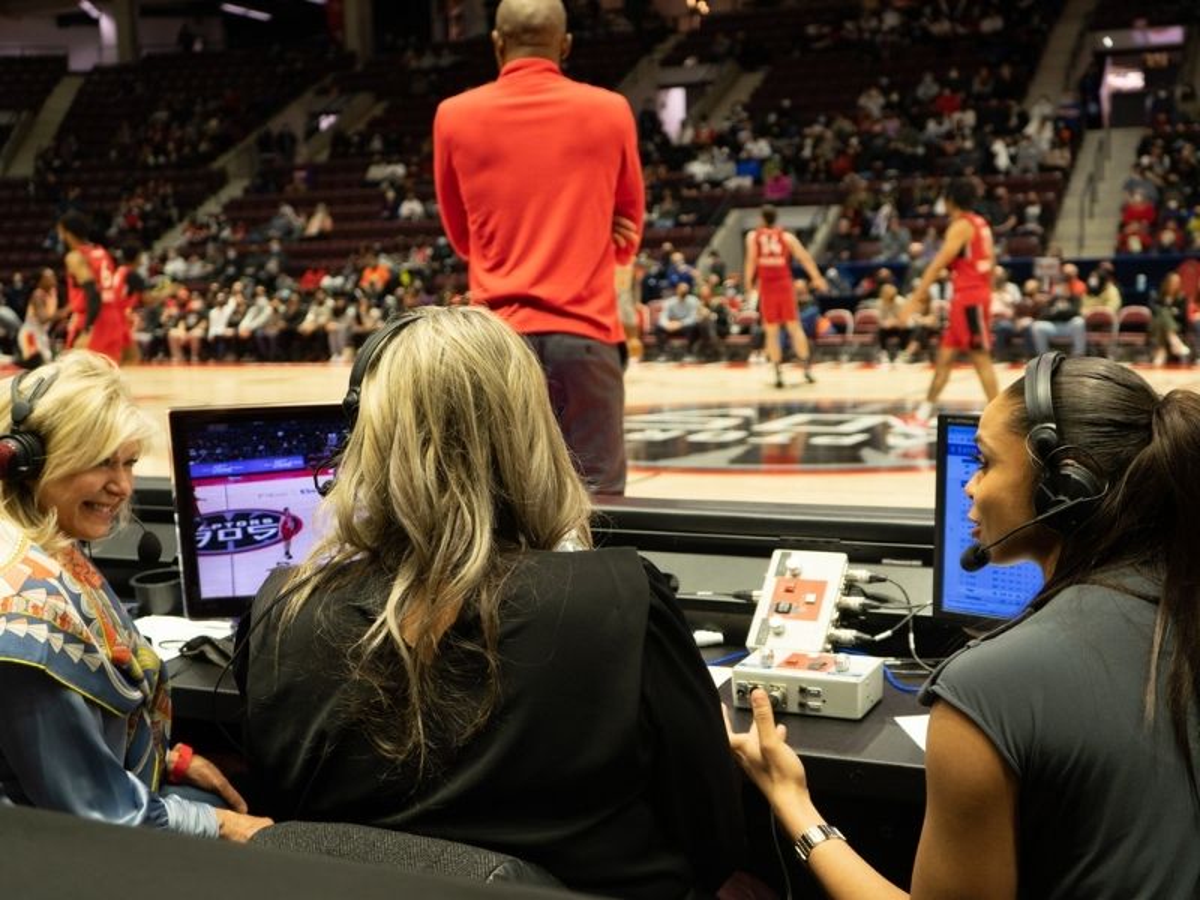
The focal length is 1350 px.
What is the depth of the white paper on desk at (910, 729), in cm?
206.4
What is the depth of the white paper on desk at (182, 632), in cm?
289.1
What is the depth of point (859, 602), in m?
2.412
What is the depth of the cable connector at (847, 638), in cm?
237.1
